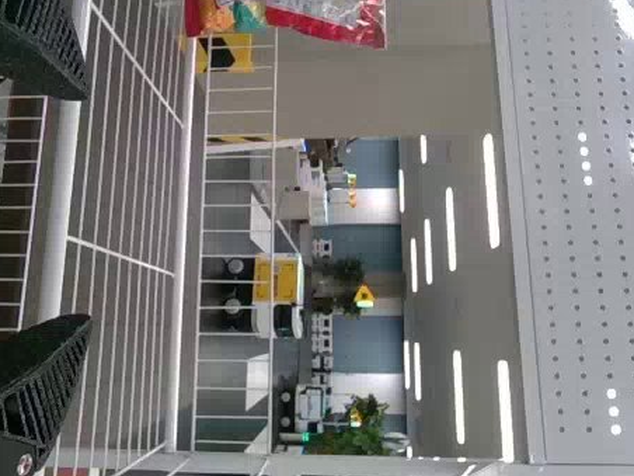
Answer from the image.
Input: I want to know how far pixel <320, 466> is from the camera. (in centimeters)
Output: Maybe 53.4cm.
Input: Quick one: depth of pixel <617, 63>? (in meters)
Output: Somewhere near 0.596m.
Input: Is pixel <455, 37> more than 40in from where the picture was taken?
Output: Yes
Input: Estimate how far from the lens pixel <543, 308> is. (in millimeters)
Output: 554mm or so.
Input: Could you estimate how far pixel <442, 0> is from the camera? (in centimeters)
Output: Estimated at 169.8cm.
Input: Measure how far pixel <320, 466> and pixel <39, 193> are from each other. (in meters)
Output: Best guess: 0.420m.
